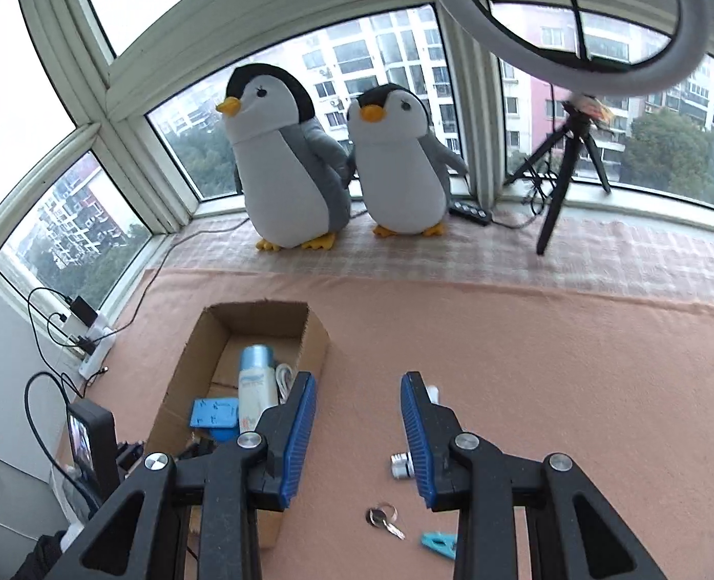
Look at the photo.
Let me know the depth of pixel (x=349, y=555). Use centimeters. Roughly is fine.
21 centimeters or so.

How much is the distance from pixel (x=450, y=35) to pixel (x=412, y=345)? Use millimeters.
Estimated: 379 millimeters.

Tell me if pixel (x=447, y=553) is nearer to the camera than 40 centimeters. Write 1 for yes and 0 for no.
1

